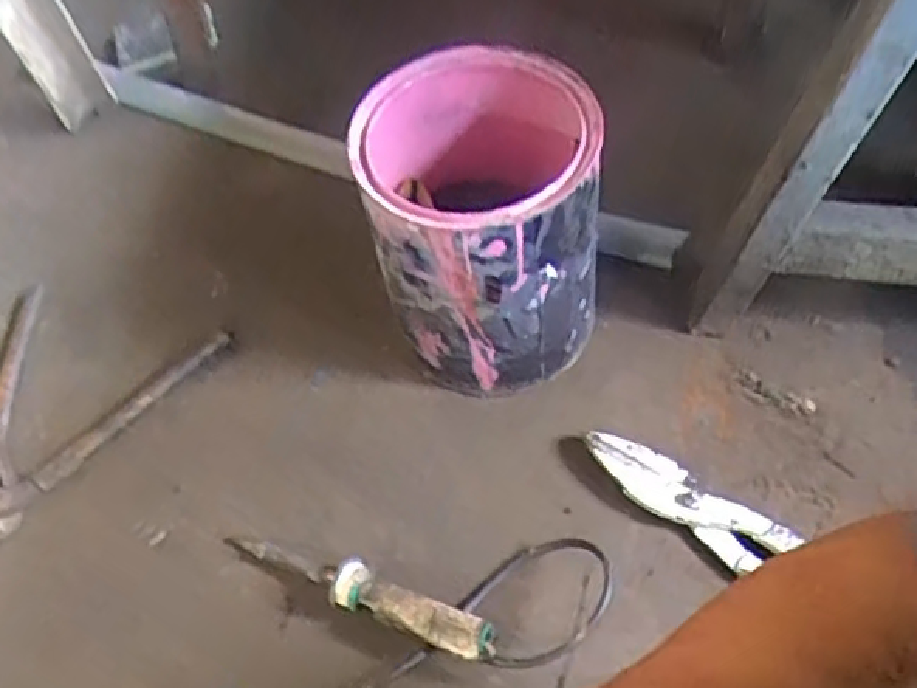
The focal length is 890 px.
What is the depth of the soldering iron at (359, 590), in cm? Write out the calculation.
Opposite edges: (226, 537), (495, 650)
Real size across the view ≈ 19.7 cm
Apparent size = sqrt((495 - 226)^2 + (650 - 537)^2) = 292 px
Distance = focal length * real size / apparent size = 890 * 19.7 / 292 = 60.0 cm
